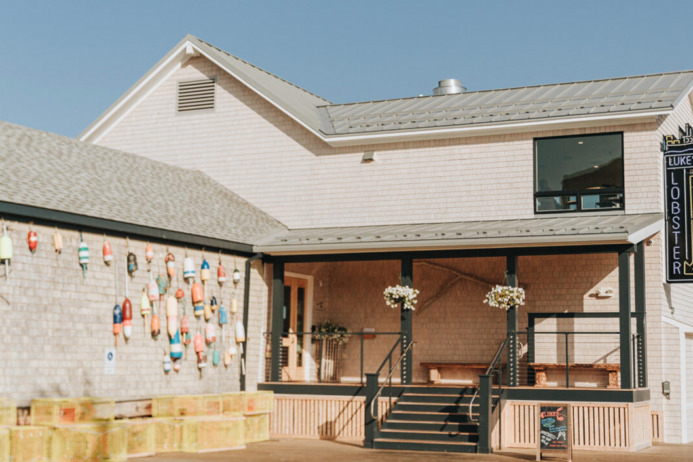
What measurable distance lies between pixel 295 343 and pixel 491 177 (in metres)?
5.71

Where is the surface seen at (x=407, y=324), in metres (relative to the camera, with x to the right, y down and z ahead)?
(1.18, 1.81, 18.15)

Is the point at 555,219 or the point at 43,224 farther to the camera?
the point at 555,219

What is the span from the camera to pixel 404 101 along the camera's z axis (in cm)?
2269

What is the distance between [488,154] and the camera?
20078 millimetres

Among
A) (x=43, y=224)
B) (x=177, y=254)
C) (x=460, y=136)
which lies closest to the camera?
(x=43, y=224)

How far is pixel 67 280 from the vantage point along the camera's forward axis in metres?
14.9

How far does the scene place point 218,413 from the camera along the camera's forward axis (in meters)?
16.7

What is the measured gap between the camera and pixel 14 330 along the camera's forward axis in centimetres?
1396

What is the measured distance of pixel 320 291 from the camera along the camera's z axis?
2196 centimetres

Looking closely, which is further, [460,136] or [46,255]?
[460,136]

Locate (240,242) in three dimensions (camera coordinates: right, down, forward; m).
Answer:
(-2.13, 0.22, 18.92)

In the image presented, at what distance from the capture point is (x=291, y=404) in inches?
743

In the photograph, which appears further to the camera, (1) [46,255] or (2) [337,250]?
(2) [337,250]

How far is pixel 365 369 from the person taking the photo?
837 inches

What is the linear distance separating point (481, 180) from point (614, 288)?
144 inches

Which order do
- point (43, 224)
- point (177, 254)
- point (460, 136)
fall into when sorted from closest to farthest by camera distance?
point (43, 224) → point (177, 254) → point (460, 136)

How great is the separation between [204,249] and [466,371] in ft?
20.5

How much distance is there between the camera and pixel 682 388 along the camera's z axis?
61.1 ft

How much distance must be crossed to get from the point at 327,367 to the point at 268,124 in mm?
5954

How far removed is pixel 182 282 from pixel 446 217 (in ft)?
20.1

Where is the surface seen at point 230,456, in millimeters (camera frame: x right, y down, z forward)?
(-1839, 3574, 14975)

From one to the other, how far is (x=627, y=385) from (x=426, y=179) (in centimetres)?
668
